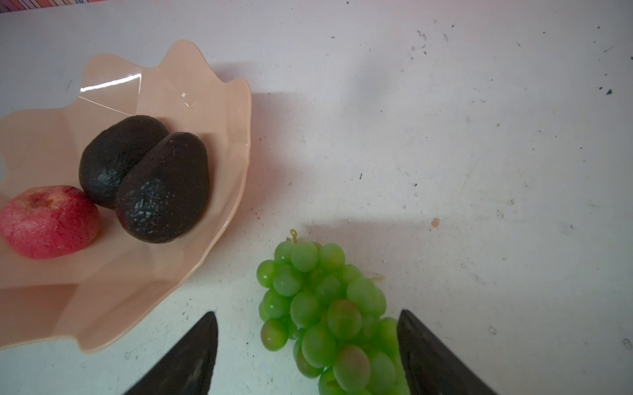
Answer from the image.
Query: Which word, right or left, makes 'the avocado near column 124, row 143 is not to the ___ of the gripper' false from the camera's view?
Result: left
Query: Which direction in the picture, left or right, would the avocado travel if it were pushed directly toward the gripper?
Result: right
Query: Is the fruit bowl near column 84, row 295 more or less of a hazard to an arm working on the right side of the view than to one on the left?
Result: less
